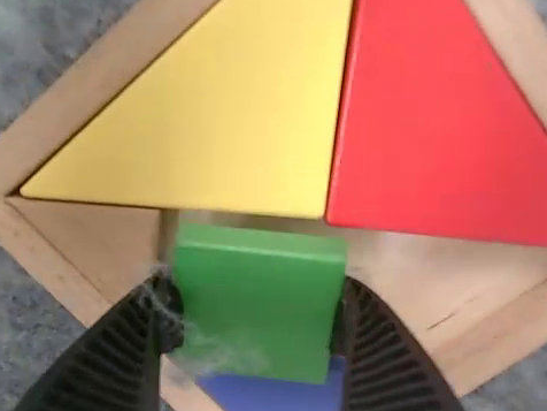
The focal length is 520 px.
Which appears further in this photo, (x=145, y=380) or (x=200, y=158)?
(x=200, y=158)

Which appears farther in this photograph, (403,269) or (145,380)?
(403,269)

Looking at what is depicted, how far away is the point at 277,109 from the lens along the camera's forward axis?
4.41 inches

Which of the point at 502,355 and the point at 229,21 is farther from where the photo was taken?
the point at 502,355

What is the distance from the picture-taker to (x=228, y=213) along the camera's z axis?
0.121 m

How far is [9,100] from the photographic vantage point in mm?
116

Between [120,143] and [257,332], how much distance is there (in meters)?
0.051

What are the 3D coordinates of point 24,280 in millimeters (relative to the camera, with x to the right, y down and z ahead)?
(-63, 19, 130)

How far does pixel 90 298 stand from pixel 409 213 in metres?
0.078

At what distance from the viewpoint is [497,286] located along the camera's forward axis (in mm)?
130

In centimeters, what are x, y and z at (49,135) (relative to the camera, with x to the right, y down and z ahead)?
(-4.9, -1.5, 11.3)

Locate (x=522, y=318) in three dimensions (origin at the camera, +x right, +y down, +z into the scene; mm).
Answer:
(62, 28, 130)

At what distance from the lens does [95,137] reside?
0.113 meters

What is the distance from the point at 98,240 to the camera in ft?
0.393

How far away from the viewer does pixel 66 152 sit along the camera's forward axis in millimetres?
113

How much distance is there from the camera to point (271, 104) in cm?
11.2

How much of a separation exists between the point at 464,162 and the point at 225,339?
0.067m

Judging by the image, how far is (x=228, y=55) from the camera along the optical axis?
0.109 meters

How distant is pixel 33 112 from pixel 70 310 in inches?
1.85

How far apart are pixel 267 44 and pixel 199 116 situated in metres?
0.021
